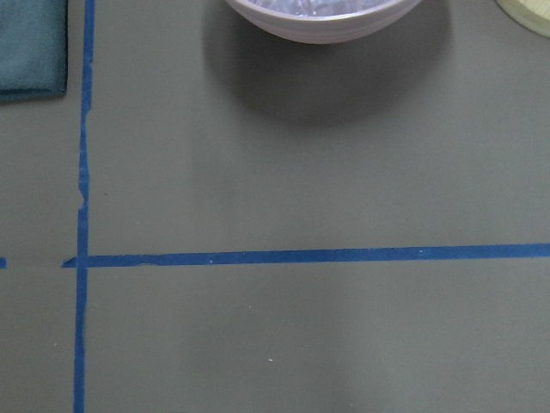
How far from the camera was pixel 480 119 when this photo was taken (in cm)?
30.8

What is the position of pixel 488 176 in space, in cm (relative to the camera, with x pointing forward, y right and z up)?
(30.3, 16.2, 2.2)

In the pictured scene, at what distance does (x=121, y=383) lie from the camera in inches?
12.65

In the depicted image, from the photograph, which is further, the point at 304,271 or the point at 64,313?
the point at 64,313

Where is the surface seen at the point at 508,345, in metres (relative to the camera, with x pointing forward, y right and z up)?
(0.290, 0.170, -0.102)

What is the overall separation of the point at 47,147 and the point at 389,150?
0.294 meters

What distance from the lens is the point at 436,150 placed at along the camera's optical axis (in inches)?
12.20

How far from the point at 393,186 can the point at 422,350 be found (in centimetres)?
12.5

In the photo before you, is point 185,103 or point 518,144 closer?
point 518,144

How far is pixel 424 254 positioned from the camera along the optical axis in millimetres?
303

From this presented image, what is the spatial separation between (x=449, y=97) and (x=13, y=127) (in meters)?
0.376

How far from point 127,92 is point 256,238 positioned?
171 mm

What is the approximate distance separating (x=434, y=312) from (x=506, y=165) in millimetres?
125

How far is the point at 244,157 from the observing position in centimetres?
32.8

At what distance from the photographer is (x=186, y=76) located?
1.120 feet

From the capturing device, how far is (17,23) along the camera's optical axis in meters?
0.350

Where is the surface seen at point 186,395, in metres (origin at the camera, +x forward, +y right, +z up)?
(0.314, -0.071, -0.150)

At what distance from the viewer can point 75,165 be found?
345 mm

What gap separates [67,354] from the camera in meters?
0.329

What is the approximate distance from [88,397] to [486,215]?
34.7 cm
